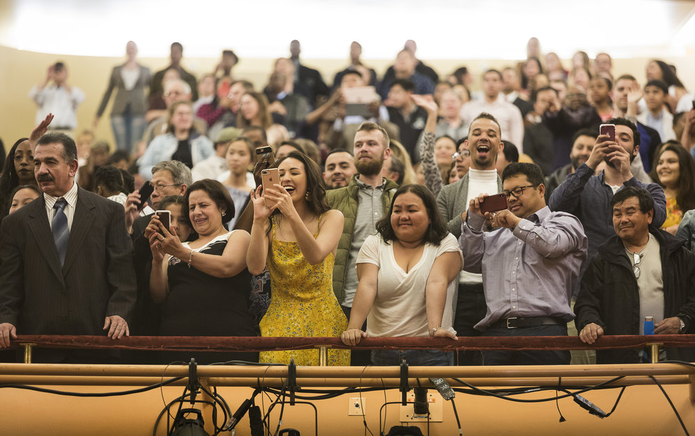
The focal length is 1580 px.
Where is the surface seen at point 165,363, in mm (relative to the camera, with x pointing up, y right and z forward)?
(-710, -886, 7684)

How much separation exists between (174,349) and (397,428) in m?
1.13

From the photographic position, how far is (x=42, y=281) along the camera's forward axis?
24.5 ft

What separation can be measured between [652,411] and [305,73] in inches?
484

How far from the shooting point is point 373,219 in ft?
29.8

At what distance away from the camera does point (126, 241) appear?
25.6 feet

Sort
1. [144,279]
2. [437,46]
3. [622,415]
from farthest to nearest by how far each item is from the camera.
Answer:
1. [437,46]
2. [144,279]
3. [622,415]

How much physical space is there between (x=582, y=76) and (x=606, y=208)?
8.89m

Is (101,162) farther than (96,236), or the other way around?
(101,162)

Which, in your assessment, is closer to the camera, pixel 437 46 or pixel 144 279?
pixel 144 279

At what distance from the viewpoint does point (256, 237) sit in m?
7.36

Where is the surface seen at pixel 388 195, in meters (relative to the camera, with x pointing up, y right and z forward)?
(0.13, 0.24, 9.33)

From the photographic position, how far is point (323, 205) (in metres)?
7.92

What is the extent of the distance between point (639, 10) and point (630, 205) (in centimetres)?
1633

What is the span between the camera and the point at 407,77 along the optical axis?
18.1m

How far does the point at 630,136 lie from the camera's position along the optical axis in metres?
10.1

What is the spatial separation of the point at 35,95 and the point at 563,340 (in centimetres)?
1600

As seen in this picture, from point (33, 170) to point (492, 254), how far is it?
3222 mm

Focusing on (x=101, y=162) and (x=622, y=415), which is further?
(x=101, y=162)

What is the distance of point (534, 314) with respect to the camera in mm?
7699

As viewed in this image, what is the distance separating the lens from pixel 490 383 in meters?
6.56

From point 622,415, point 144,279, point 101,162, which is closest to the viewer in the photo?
point 622,415

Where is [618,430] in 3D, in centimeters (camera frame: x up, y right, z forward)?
(-92, 117, 683)
